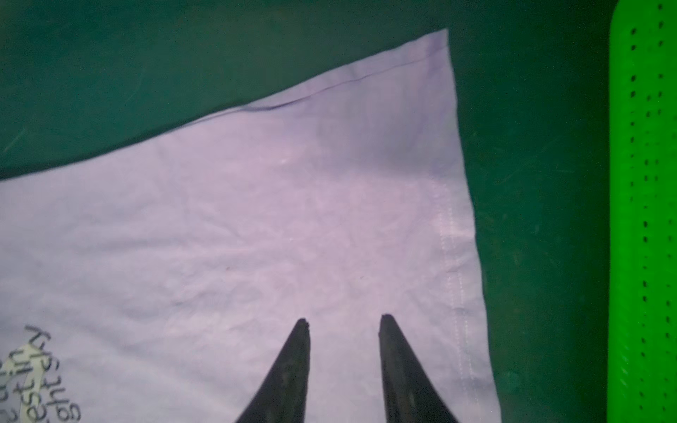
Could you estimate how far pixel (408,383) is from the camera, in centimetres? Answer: Maybe 6.3 cm.
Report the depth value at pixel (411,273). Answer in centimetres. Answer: It's roughly 15.6 cm from the lens.
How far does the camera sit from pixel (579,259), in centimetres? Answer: Roughly 15.1 cm.
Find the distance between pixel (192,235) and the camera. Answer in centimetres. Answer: It's roughly 15.9 cm from the lens.
